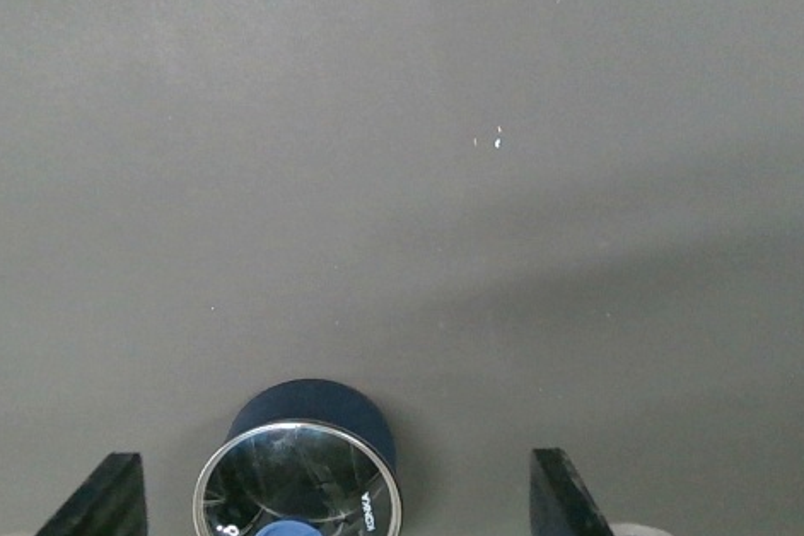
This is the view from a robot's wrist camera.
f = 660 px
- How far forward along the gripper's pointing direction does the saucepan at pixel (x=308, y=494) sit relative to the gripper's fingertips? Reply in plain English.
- I'd say 37.4 centimeters.
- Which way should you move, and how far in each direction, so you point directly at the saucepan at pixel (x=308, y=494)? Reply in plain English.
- Needs 5.1 centimeters to the left and 18.2 centimeters down to point at the saucepan at pixel (x=308, y=494).
